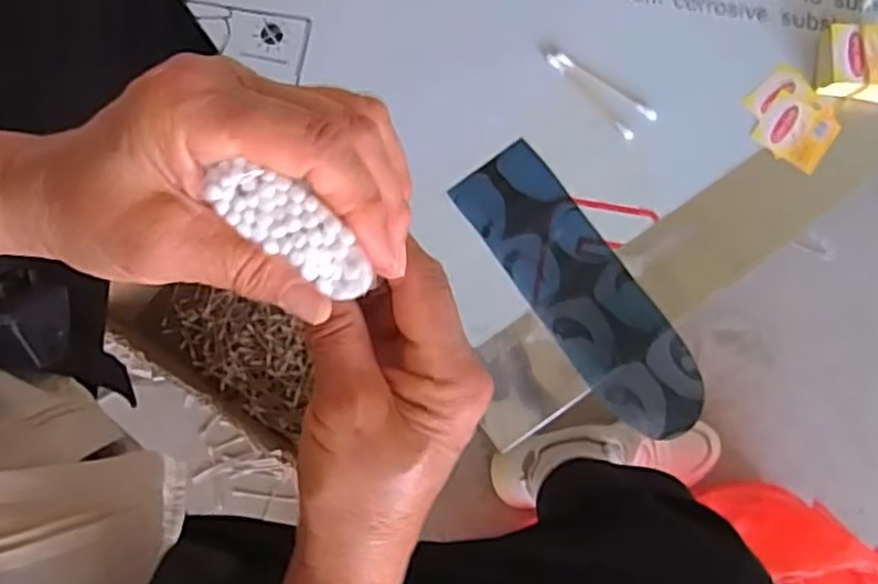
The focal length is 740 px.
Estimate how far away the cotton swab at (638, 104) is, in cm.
46.2
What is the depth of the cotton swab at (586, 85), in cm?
46.0
